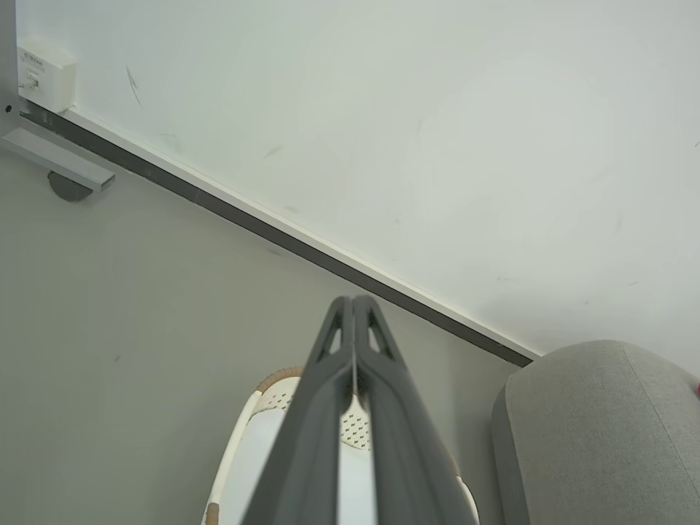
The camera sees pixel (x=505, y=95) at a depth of 580mm.
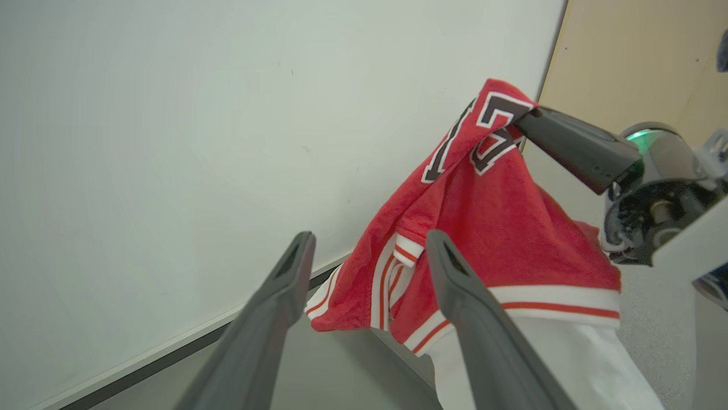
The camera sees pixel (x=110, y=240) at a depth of 463mm.
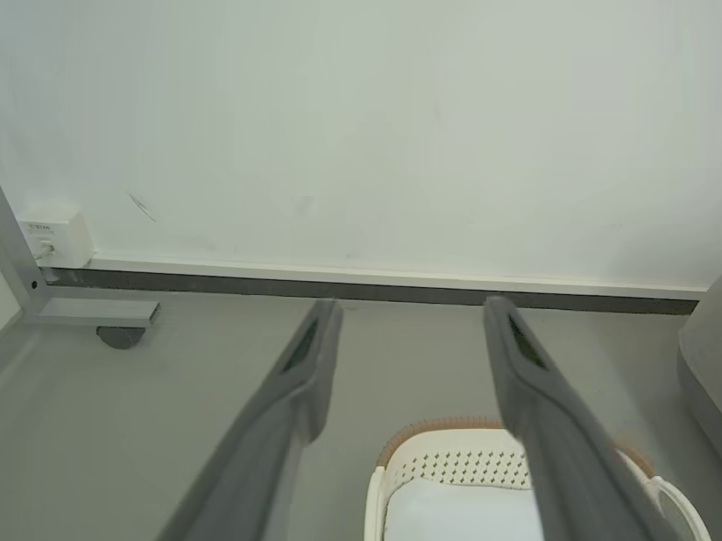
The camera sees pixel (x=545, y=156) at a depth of 664mm.
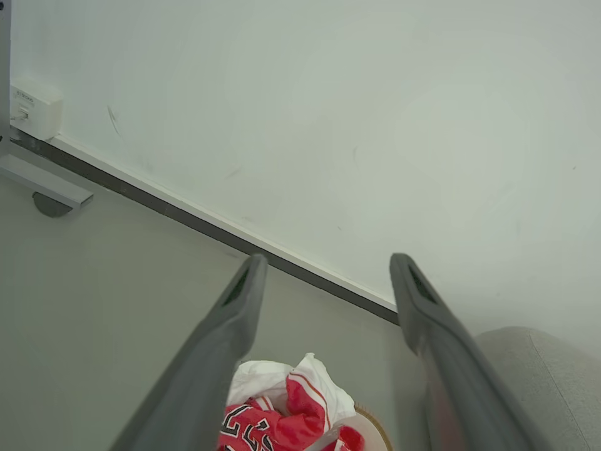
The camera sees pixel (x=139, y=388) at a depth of 480mm.
